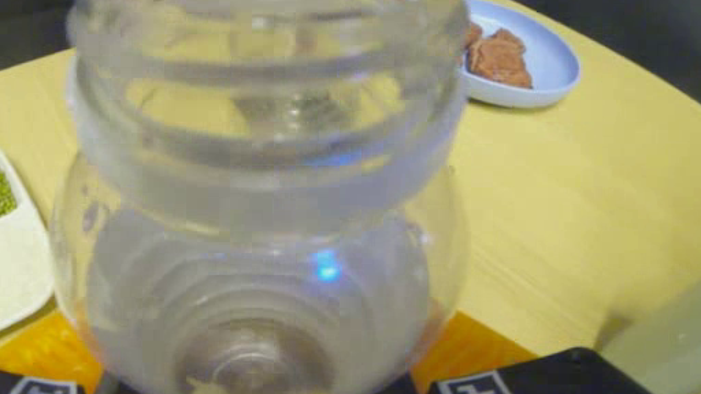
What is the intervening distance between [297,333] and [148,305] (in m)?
0.028

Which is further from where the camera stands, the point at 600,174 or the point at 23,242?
the point at 600,174

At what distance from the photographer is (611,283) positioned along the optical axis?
0.264 m

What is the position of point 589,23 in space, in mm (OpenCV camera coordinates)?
(597, -423, 892)

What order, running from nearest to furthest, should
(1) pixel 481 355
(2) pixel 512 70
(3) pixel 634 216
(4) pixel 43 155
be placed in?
(1) pixel 481 355 → (4) pixel 43 155 → (3) pixel 634 216 → (2) pixel 512 70

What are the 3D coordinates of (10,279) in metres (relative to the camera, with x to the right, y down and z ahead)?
(-0.161, 0.058, 0.173)

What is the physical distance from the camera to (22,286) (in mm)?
174

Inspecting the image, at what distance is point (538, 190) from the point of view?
0.322 meters

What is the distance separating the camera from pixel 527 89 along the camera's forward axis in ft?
1.191

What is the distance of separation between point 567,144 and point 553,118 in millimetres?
42

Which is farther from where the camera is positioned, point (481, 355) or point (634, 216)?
point (634, 216)

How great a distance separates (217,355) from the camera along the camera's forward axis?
0.080m

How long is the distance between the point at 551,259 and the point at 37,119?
0.378 m

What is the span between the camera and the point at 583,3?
86.9 centimetres

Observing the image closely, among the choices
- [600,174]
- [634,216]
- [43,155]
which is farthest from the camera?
[600,174]

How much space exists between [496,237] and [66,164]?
0.932 ft

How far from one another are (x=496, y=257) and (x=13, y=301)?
0.880ft

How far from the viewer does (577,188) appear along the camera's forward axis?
33.1 cm

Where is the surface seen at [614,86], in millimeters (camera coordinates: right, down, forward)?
(333, -130, 471)

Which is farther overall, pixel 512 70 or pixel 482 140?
pixel 512 70

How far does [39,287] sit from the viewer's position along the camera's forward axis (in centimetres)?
17.8

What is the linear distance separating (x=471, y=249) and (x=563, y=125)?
8.13 inches

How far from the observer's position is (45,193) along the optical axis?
22.9cm
